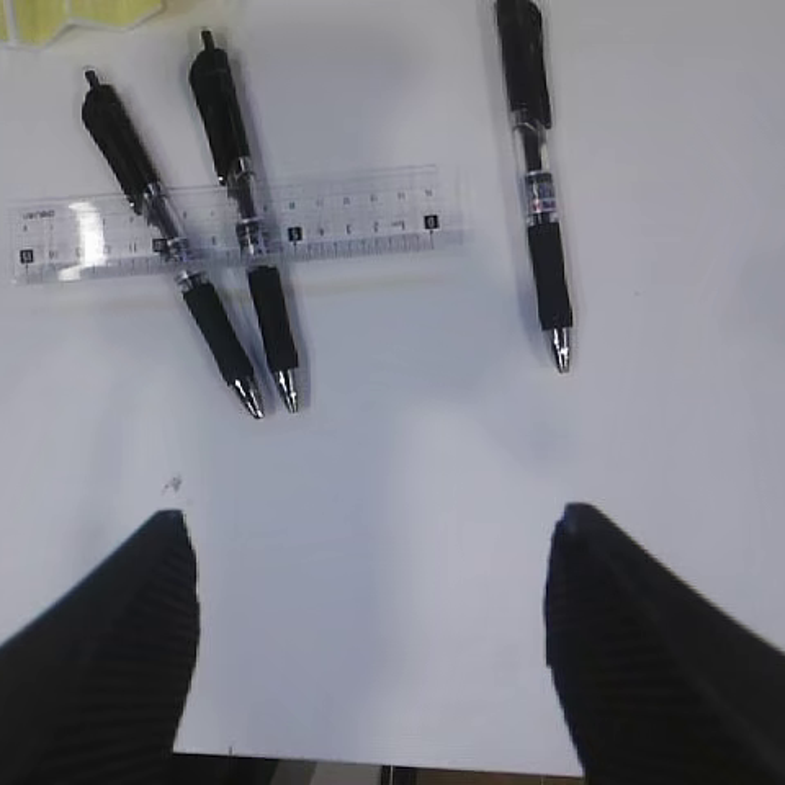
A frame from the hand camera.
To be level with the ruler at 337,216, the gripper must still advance 0.192 m.
